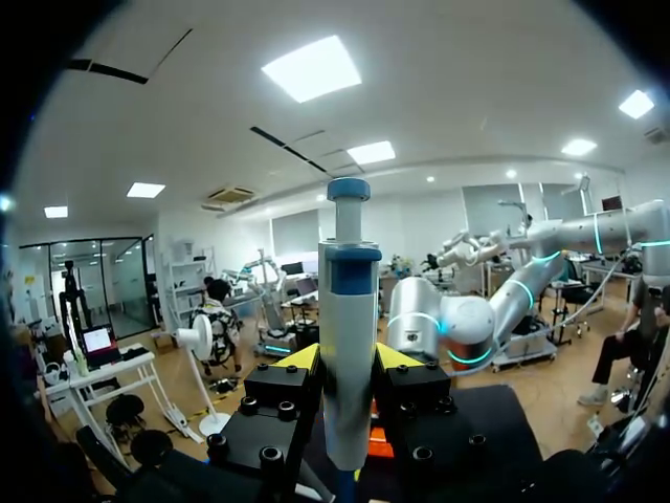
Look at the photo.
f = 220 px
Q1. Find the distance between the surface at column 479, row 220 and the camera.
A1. Looks like 174 in.

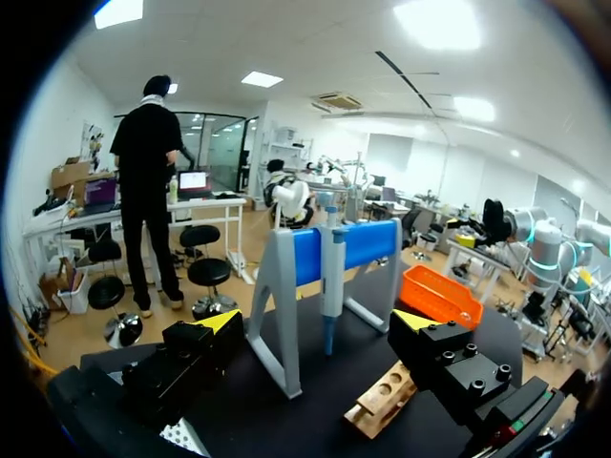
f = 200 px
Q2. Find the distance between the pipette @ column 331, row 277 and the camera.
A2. Looks like 10 in.

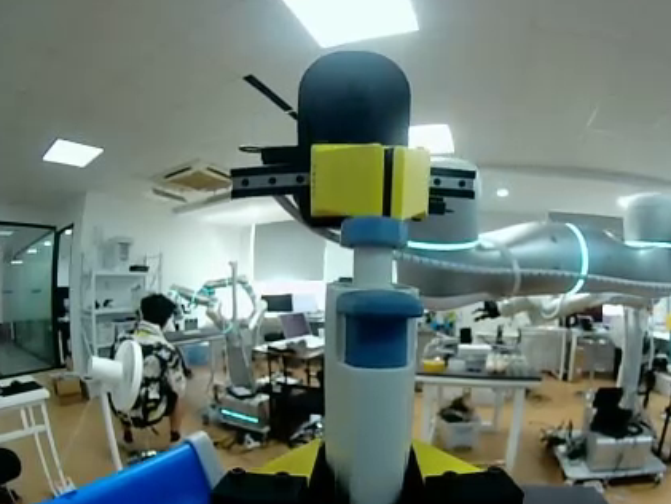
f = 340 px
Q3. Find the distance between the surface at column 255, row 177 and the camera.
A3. Looks like 7 in.

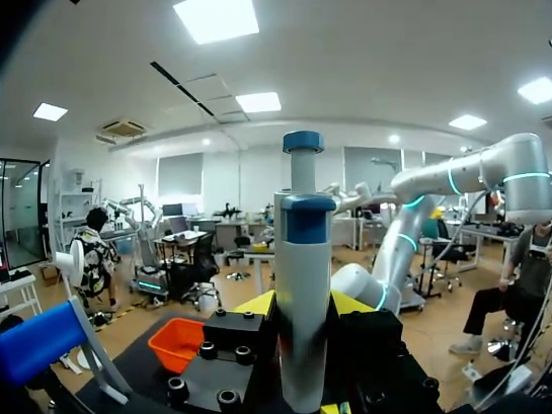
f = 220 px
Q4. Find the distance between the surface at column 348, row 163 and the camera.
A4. Looks like 197 in.

